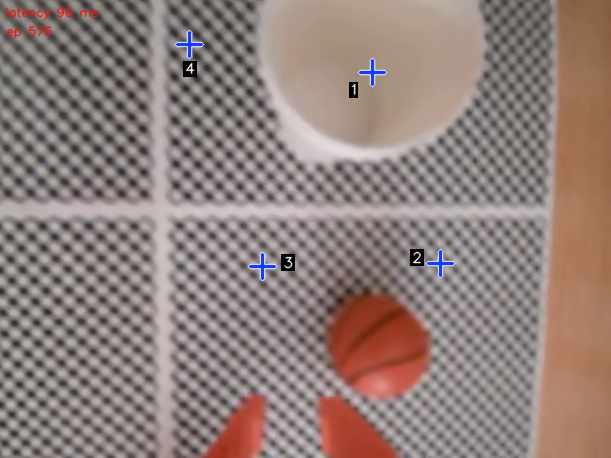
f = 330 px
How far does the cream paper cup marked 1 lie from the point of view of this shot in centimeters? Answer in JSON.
{"estimate_cm": 15.6}
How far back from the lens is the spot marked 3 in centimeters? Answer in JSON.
{"estimate_cm": 22.4}
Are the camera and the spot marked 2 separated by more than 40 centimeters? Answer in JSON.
{"estimate": false}
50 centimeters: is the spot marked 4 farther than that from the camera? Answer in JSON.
{"estimate": false}
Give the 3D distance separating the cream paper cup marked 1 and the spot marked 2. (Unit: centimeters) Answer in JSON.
{"estimate_cm": 14.7}
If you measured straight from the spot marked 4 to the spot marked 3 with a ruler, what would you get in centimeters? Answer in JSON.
{"estimate_cm": 14.7}
